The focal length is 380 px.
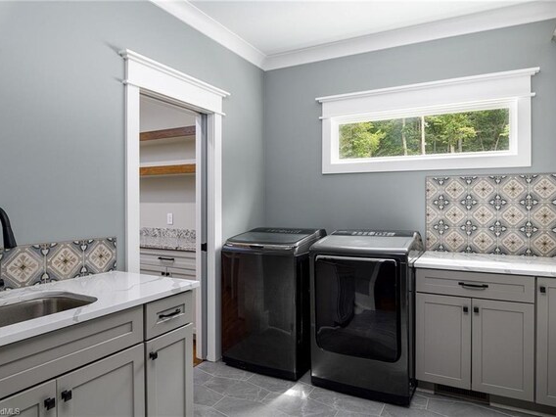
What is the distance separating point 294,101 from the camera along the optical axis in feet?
11.7

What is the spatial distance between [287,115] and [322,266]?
5.40ft

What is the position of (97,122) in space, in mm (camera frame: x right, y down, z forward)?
(-1016, -483, 2164)

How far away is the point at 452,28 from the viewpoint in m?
2.89

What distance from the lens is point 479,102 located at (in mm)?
2874

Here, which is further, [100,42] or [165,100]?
[165,100]

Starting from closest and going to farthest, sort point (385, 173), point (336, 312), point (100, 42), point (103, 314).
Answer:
point (103, 314)
point (100, 42)
point (336, 312)
point (385, 173)

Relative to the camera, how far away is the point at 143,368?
5.69 feet

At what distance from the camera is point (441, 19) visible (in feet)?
9.41

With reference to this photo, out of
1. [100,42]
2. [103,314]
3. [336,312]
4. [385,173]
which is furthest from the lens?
[385,173]

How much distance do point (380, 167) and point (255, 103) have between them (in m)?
1.34

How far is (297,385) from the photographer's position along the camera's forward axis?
8.84ft

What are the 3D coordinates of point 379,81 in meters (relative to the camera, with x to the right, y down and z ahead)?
(0.87, -1.08, 3.19)

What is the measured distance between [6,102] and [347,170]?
95.2 inches

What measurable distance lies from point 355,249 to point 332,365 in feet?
2.74

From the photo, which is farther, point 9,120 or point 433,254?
point 433,254

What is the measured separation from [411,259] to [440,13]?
186cm

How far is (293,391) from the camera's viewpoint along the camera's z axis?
261 cm

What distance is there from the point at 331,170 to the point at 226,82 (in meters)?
1.18

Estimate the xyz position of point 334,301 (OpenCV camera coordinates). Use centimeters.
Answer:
(39, 64, 258)

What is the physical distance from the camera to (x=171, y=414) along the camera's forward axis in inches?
74.7

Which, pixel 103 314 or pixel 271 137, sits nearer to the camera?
pixel 103 314

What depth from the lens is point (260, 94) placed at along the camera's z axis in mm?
3690
